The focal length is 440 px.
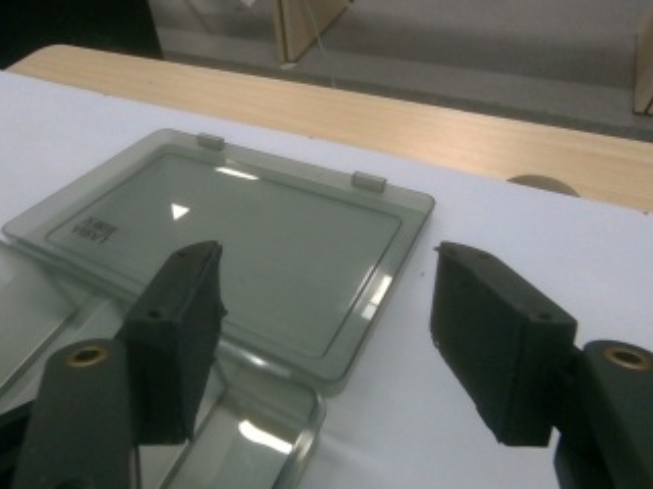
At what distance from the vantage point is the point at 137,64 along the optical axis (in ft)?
1.48

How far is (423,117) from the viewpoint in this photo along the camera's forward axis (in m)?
0.36

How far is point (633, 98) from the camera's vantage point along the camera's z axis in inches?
57.86

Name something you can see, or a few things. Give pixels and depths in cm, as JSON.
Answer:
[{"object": "lid", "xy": [264, 245], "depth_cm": 25.0}]

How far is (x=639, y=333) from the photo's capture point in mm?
210

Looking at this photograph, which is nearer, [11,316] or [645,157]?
[11,316]

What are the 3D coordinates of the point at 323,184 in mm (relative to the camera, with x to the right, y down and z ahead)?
(-3, -38, 279)

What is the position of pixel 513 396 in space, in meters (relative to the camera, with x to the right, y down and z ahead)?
(0.030, 0.025, 0.075)

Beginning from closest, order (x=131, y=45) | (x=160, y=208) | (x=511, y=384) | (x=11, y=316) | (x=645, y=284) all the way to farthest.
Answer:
(x=511, y=384), (x=11, y=316), (x=645, y=284), (x=160, y=208), (x=131, y=45)

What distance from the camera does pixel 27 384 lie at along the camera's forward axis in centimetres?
19.8

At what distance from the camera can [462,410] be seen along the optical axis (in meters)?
0.19

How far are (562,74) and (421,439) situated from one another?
1733mm

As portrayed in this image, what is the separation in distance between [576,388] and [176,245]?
0.22 meters

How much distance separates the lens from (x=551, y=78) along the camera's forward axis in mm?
1573

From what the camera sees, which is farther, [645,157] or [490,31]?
[490,31]

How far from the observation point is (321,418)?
14.7 cm

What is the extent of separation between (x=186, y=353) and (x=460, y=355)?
54 mm

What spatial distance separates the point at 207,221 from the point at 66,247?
0.264 feet
